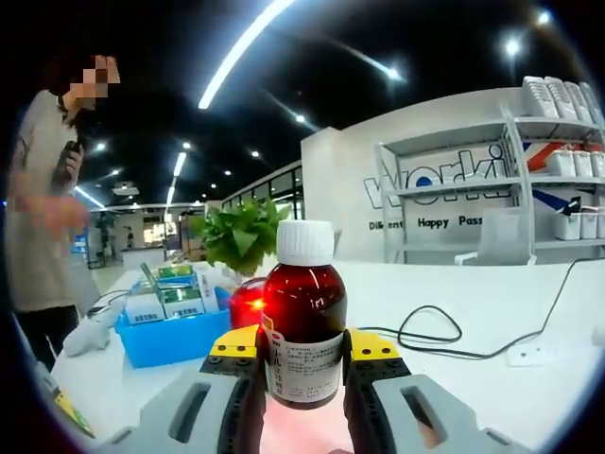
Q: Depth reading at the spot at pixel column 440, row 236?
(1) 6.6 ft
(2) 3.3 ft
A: (1)
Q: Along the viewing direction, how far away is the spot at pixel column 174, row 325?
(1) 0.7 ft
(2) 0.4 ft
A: (1)
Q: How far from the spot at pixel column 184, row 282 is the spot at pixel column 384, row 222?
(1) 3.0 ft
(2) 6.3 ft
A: (2)
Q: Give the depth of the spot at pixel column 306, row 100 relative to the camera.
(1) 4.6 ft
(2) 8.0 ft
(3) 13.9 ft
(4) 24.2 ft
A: (2)
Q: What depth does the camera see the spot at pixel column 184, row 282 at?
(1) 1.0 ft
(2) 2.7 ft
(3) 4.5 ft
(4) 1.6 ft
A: (4)
